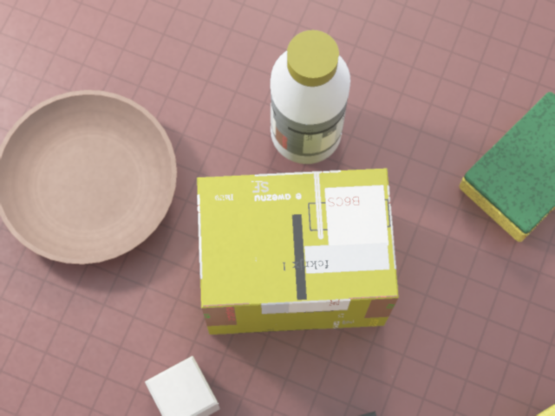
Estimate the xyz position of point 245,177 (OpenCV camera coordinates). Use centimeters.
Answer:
(-1.9, -1.8, 64.2)

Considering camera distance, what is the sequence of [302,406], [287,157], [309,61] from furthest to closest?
1. [287,157]
2. [302,406]
3. [309,61]

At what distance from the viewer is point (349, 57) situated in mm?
757

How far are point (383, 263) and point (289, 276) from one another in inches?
2.16

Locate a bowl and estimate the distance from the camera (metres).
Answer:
(85, 177), 0.725 metres

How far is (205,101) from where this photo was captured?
74.6cm

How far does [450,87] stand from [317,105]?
14.3 centimetres

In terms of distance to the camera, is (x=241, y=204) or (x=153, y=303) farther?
(x=153, y=303)

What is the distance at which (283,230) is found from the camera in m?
0.633

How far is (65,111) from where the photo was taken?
2.390ft

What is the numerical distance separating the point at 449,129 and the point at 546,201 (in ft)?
0.279

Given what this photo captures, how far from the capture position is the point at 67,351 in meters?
0.695

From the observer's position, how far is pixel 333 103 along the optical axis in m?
0.650

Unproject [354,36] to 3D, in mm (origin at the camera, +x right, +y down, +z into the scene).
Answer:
(54, -120, 761)

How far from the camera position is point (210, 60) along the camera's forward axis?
0.755 metres

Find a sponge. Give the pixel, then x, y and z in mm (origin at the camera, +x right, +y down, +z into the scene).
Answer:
(518,172), at (156, -23, 705)

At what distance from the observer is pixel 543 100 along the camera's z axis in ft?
2.363

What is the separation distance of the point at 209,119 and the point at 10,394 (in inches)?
8.77
